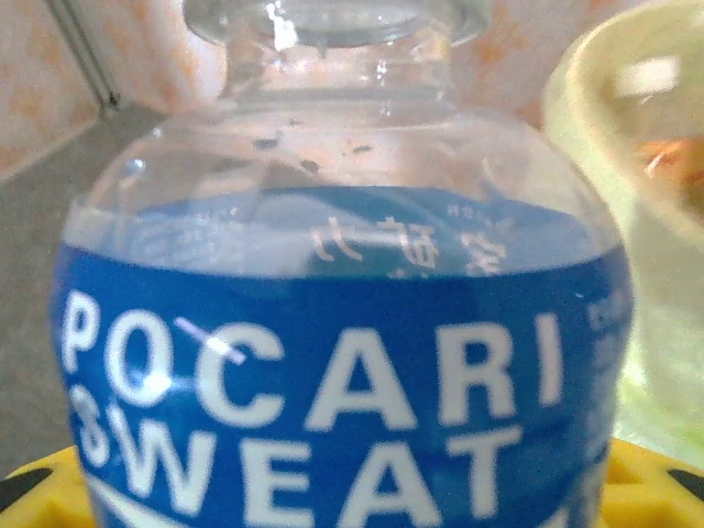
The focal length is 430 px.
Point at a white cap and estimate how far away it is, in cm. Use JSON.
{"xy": [653, 76], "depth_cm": 27.6}
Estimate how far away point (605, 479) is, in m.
0.06
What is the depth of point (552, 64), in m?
0.38
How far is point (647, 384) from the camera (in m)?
0.15
